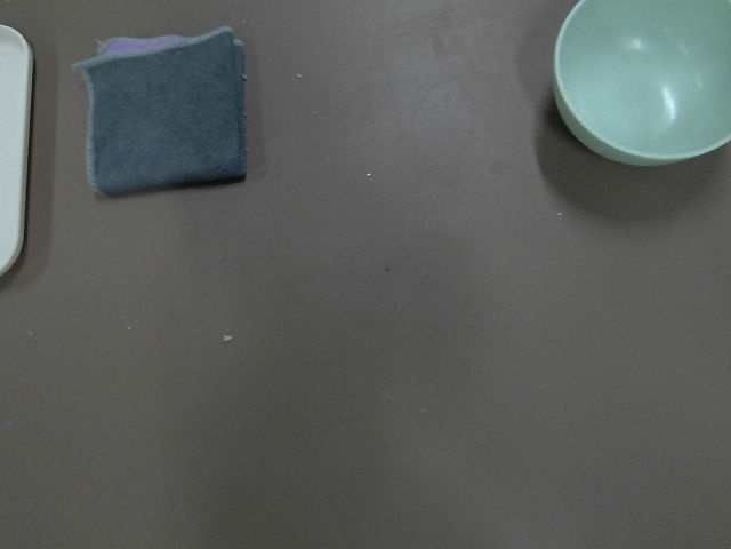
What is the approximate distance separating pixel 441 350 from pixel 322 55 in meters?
0.25

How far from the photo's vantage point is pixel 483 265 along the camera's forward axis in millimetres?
386

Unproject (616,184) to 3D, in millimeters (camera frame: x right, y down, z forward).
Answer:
(183, -65, 388)

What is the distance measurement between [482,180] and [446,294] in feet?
0.30

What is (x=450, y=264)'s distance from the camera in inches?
15.28

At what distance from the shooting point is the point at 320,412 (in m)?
0.38

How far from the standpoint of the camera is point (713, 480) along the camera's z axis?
34.8 centimetres

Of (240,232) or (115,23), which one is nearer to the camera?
(240,232)

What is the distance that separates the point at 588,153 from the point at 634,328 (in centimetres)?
13.2

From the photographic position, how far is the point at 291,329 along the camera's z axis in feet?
1.28

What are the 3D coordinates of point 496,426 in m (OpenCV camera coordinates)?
(0.090, 0.106, 0.366)

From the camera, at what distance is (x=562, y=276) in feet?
1.25

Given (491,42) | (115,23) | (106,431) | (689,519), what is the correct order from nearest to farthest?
(689,519), (106,431), (491,42), (115,23)

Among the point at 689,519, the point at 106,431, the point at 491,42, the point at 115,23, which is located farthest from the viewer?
the point at 115,23

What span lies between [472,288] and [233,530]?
0.783ft

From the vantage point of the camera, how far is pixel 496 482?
14.15 inches

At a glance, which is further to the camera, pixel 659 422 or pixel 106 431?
pixel 106 431

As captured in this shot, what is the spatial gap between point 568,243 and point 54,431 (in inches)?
15.90

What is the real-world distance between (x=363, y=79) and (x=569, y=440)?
30.9cm

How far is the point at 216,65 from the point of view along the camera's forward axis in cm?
42.2

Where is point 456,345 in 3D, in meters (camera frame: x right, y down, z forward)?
(0.064, 0.052, 0.378)

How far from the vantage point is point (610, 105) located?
1.276 ft

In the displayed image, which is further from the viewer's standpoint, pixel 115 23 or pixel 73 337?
pixel 115 23
